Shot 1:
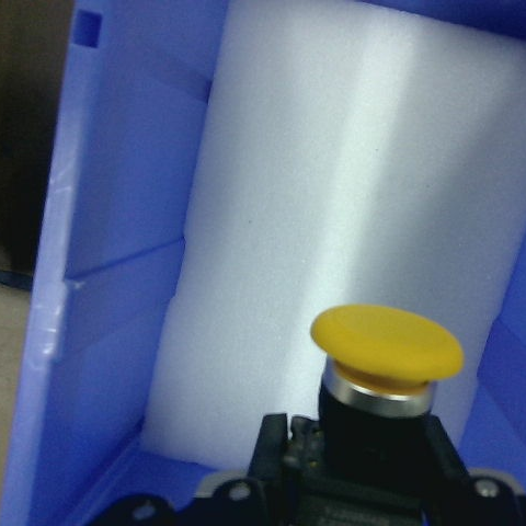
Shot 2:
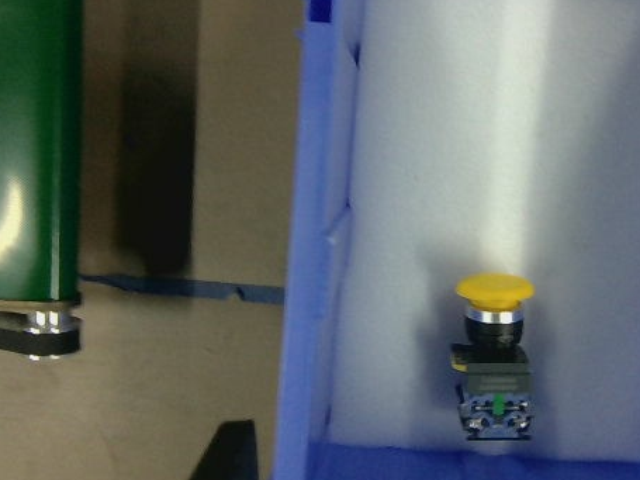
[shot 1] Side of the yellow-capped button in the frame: right.
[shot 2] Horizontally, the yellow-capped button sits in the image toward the right.
